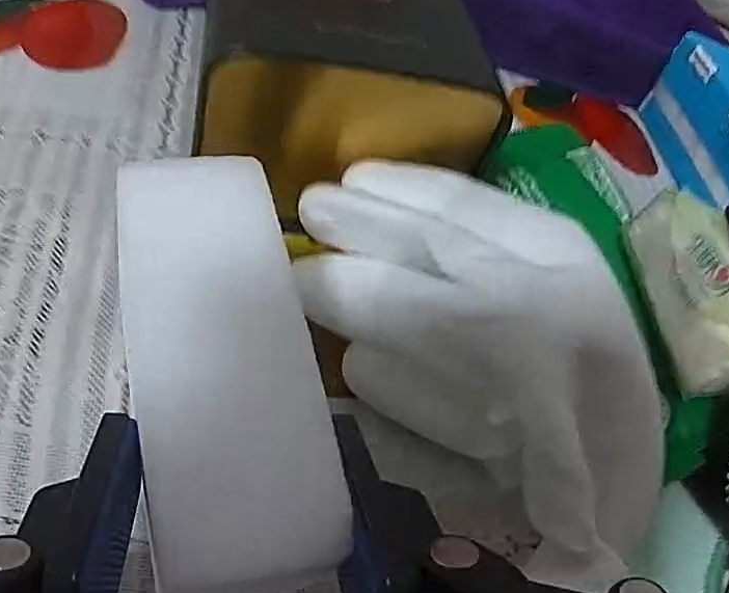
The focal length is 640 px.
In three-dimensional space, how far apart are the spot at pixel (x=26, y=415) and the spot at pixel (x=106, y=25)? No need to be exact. 0.16 meters
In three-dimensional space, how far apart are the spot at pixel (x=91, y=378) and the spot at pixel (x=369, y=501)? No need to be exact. 0.08 meters
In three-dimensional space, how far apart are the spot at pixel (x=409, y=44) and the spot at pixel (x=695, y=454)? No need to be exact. 0.14 meters
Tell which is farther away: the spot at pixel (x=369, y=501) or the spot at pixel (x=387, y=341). the spot at pixel (x=387, y=341)
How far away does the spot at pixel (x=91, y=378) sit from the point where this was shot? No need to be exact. 0.14 meters
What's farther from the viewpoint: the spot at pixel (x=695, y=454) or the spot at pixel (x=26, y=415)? the spot at pixel (x=695, y=454)
